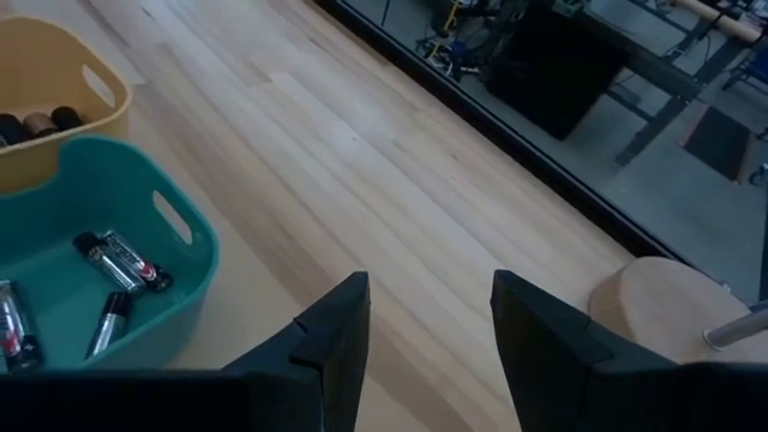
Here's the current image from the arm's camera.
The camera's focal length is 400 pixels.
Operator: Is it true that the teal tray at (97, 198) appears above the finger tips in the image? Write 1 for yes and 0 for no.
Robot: 1
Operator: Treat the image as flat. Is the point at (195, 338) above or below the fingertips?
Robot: below
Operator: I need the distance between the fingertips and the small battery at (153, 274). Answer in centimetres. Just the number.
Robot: 16.0
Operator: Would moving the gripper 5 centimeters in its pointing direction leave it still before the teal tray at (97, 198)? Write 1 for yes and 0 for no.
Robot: 1
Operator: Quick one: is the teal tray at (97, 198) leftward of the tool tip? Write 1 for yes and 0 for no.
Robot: 1
